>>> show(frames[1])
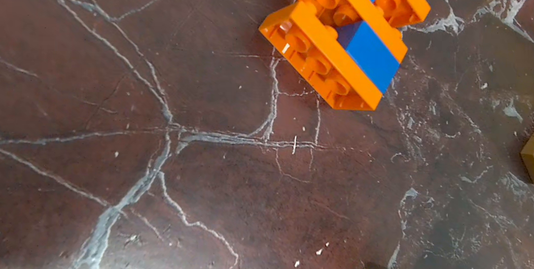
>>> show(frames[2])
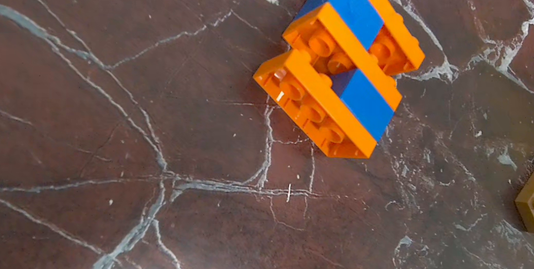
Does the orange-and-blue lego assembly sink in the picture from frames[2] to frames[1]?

no

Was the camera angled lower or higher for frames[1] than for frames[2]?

lower

